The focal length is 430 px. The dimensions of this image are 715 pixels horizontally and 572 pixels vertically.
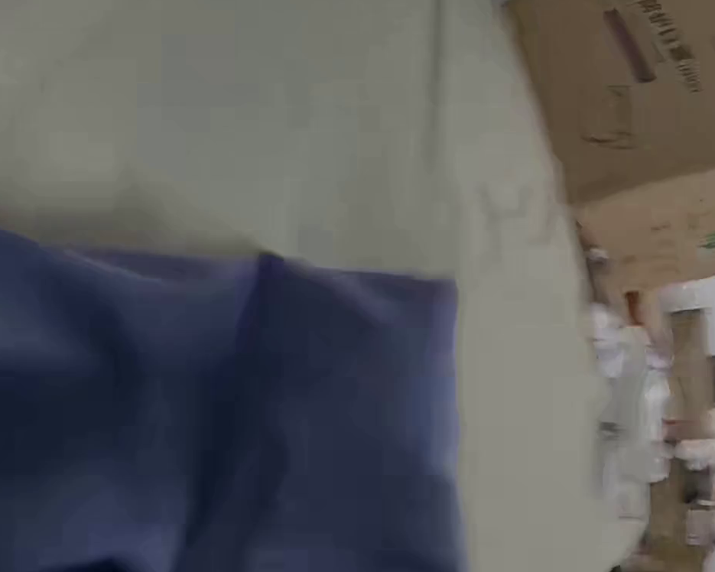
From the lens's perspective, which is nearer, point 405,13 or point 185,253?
point 185,253

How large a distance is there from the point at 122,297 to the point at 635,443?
74.2 cm

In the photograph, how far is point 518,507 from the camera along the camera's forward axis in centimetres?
28.6

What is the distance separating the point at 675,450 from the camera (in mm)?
1227

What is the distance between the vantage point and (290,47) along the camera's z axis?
0.224 m

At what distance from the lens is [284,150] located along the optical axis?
197mm

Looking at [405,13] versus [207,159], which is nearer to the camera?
[207,159]

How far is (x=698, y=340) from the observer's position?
1.277m

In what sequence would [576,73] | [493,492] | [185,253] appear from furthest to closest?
[576,73], [493,492], [185,253]

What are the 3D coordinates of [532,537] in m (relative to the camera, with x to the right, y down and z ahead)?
(0.147, 0.205, 0.299)

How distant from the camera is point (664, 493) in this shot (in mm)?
1114

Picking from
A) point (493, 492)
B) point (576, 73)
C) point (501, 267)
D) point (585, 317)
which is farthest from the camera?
point (576, 73)

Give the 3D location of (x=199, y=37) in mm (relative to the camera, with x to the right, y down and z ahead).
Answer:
(-73, -119, 178)

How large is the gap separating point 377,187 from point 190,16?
136 millimetres

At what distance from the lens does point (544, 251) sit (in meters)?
0.470

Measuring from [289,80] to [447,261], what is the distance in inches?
5.83

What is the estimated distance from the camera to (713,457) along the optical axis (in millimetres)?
1144

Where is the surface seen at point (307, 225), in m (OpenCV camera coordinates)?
(-0.022, -0.028, 0.195)

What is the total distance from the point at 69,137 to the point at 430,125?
0.852 feet

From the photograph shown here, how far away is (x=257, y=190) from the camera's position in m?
0.179

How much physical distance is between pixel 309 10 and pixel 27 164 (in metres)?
0.207

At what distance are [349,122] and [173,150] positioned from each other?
4.64 inches

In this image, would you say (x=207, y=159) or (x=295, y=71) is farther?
(x=295, y=71)
